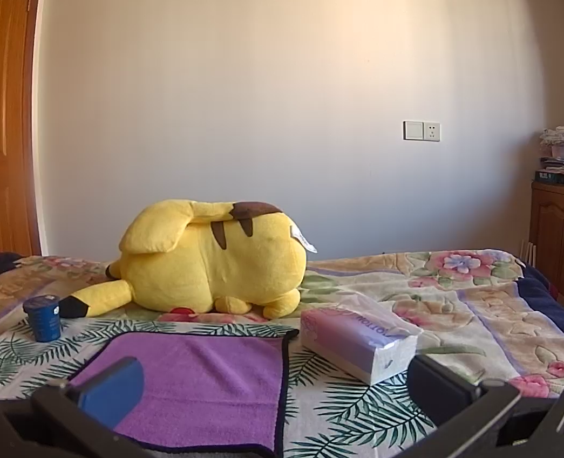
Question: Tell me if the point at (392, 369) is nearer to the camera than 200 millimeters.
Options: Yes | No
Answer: No

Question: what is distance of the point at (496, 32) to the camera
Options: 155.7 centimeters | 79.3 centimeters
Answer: 155.7 centimeters

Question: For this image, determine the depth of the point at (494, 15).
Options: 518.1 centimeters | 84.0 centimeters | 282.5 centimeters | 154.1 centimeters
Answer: 154.1 centimeters

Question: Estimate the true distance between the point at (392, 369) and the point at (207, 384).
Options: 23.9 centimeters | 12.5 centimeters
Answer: 23.9 centimeters

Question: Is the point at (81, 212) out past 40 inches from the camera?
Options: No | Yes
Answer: Yes

